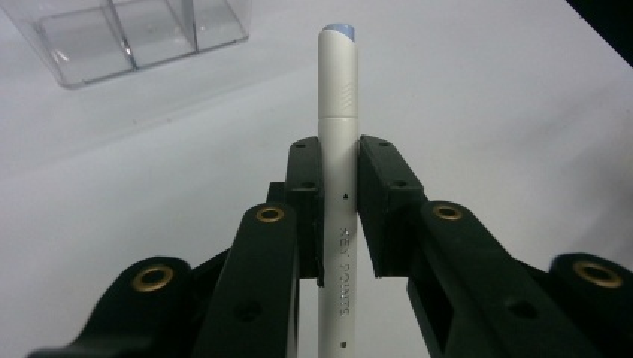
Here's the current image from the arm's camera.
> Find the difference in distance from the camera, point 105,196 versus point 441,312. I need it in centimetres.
11.2 centimetres.
